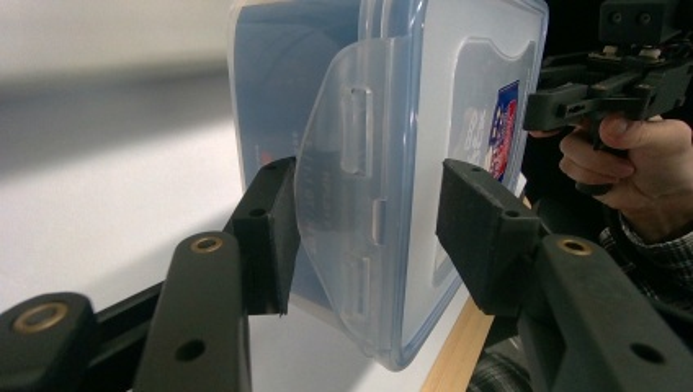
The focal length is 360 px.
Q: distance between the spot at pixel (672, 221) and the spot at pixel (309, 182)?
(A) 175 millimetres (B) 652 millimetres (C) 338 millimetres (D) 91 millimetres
(C)

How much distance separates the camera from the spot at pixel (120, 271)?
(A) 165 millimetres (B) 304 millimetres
(A)

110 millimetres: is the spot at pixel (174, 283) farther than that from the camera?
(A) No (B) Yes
(A)

